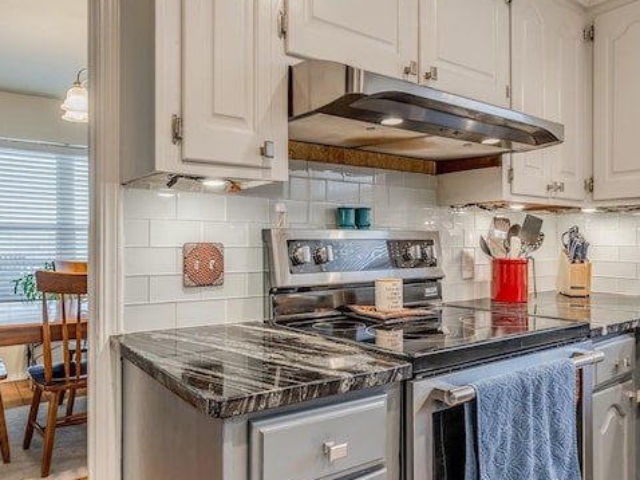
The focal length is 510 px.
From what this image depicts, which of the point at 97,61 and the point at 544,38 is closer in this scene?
the point at 97,61

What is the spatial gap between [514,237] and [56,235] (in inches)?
163

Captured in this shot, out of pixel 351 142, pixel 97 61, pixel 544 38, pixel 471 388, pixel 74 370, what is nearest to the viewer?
pixel 471 388

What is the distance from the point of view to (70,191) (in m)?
4.81

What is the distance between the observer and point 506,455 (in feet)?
4.12

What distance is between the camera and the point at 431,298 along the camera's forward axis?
2.04 meters

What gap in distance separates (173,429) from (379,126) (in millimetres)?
998

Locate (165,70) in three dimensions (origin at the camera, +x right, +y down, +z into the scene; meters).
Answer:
(-0.36, -0.39, 1.18)

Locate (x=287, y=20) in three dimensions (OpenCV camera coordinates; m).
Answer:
(-0.09, -0.58, 1.38)

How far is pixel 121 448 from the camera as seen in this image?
1.36 meters

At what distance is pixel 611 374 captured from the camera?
1.69 m

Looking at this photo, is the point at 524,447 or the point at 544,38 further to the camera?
the point at 544,38

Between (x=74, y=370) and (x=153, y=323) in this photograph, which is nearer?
(x=153, y=323)

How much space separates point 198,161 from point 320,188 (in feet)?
2.21

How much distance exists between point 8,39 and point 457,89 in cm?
300

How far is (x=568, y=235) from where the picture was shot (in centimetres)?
265

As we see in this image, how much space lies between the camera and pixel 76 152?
4834 millimetres

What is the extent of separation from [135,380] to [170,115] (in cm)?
66

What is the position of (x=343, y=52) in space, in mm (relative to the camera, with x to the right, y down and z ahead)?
(65, -534, 1491)

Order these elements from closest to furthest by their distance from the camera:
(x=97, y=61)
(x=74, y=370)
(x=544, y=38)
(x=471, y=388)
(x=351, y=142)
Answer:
(x=471, y=388), (x=97, y=61), (x=351, y=142), (x=544, y=38), (x=74, y=370)

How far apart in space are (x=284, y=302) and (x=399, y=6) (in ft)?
3.26

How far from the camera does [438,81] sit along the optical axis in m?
1.74

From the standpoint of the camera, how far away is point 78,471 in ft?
8.30
